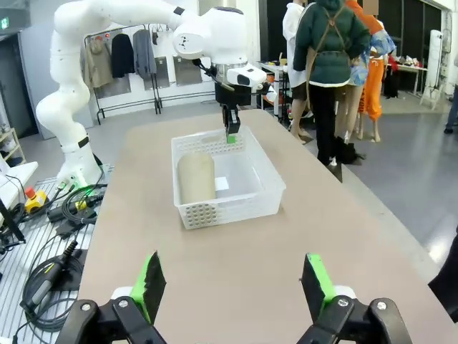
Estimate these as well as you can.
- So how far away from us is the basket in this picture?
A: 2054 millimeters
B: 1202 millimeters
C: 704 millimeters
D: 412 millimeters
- C
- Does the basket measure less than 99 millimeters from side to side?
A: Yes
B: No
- B
